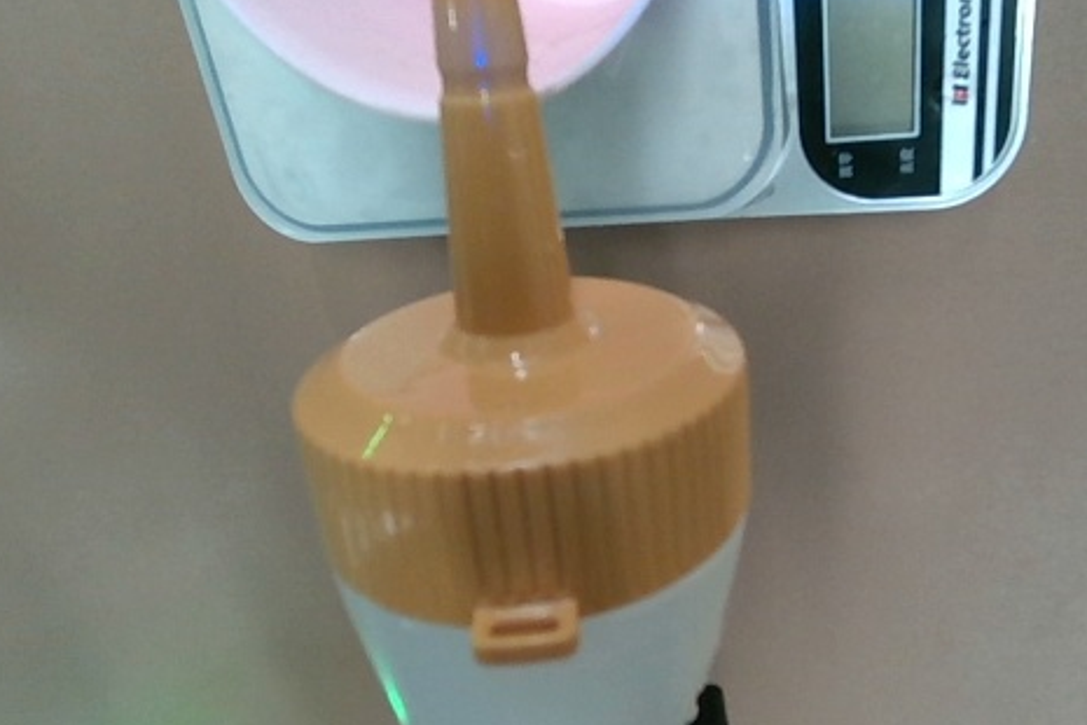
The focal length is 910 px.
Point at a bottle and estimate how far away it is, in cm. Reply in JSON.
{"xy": [524, 438], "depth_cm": 8.9}
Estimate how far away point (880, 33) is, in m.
0.204
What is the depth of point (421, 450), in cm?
8.9
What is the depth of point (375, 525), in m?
0.092
